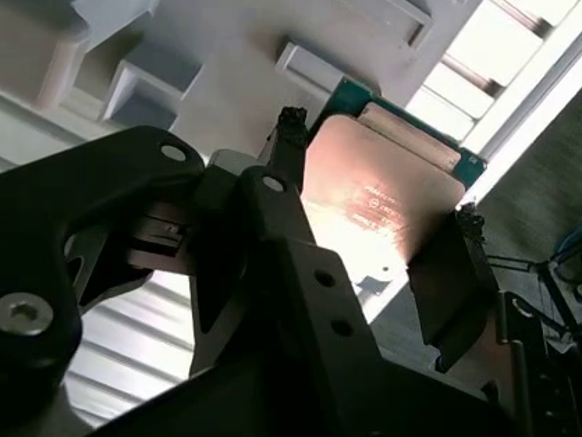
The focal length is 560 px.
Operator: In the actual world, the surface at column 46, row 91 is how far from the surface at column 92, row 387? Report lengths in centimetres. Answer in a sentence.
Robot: The surface at column 46, row 91 and the surface at column 92, row 387 sit about 35.1 centimetres from each other.
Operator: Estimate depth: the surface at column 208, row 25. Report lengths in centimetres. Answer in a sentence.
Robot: The surface at column 208, row 25 is at a depth of 29.4 centimetres.
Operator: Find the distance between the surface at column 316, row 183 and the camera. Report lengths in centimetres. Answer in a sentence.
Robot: The distance between the lens and the surface at column 316, row 183 is 14.3 centimetres.
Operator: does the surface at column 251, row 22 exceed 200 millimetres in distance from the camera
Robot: Yes
